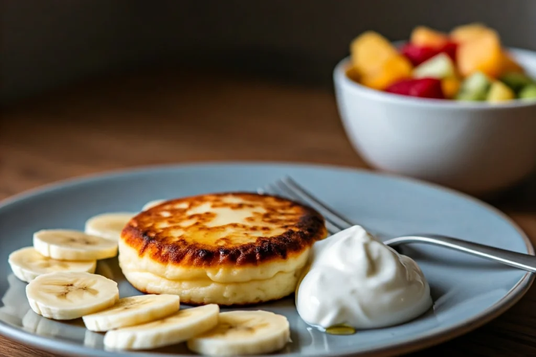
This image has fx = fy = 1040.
(1) What is the true 3D distance from the banana slice at (164, 330) to the surface at (42, 264)? Reply in plain English.
Solution: From the banana slice at (164, 330) to the surface at (42, 264) it is 8.6 centimetres.
(2) What is the true 3D distance from the pancake at (220, 247) to the melon cube at (370, 52)? Reply in plain English.
Solution: From the pancake at (220, 247) to the melon cube at (370, 52) it is 20.7 centimetres.
(3) What is the true 3D distance from the cantaloupe chunk at (388, 72) to the surface at (88, 124)? Reply in plain English.
Solution: From the cantaloupe chunk at (388, 72) to the surface at (88, 124) it is 23.5 centimetres.
(4) What is the true 3D distance from the surface at (489, 168) to the surface at (56, 114)? Reply in plain English.
Solution: From the surface at (489, 168) to the surface at (56, 114) it is 33.1 centimetres.
(5) How far is the melon cube at (370, 52) from where the picture was taken? Reply in plain English.
Solution: The depth of the melon cube at (370, 52) is 57.0 centimetres.
(6) What's the distance from my viewpoint to the cantaloupe chunk at (388, 72)? Reply in plain English.
Solution: The depth at the cantaloupe chunk at (388, 72) is 54.6 centimetres.
(7) Relative to the camera, is the banana slice at (164, 330) nearer than the surface at (88, 124)?
Solution: Yes.
